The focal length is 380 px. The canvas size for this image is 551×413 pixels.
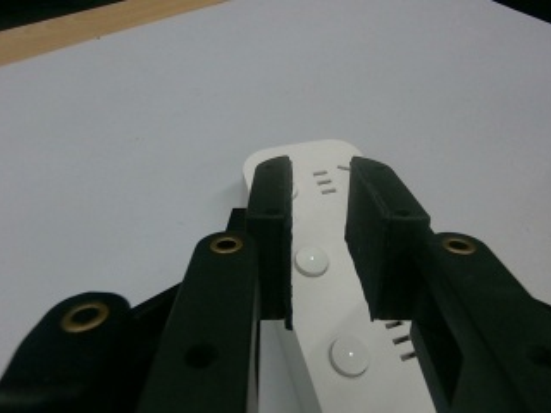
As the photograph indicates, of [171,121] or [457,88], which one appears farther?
[457,88]

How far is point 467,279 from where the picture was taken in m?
0.066

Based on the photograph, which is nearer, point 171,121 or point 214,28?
point 171,121

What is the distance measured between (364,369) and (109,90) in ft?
0.864

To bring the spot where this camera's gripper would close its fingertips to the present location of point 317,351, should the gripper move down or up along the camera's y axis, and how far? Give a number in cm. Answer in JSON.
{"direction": "down", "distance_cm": 5.2}

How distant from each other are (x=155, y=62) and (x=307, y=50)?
13.1 centimetres

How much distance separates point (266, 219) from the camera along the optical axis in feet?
0.271

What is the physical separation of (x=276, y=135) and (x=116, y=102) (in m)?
0.121

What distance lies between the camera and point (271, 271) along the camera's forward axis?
0.280 feet

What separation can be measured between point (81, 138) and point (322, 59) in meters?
0.204

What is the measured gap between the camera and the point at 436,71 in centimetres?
32.3

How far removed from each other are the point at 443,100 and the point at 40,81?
1.029 feet

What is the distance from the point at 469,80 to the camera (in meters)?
0.317

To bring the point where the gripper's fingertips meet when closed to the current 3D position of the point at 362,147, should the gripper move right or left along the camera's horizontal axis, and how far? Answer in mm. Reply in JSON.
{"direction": "right", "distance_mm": 45}

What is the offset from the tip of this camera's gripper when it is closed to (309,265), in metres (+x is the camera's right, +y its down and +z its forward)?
(-0.001, 0.023, 0.048)

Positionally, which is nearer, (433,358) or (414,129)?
(433,358)

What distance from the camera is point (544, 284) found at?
19.3 centimetres

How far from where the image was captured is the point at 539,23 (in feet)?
1.285

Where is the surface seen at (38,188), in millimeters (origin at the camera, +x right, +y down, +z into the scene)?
(-138, -11, 224)

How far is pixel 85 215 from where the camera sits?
0.697 feet

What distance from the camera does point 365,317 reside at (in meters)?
0.147

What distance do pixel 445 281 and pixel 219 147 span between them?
0.666ft

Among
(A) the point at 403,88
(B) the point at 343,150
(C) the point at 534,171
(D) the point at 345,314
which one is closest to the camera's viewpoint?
(D) the point at 345,314

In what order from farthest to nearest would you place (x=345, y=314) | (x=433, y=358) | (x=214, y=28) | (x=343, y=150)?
(x=214, y=28) → (x=343, y=150) → (x=345, y=314) → (x=433, y=358)

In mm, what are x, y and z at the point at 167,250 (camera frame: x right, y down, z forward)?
(-56, 23, 199)

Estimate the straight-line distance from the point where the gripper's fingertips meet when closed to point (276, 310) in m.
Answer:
0.035

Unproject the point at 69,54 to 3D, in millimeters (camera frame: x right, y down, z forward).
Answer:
(-170, -126, 315)
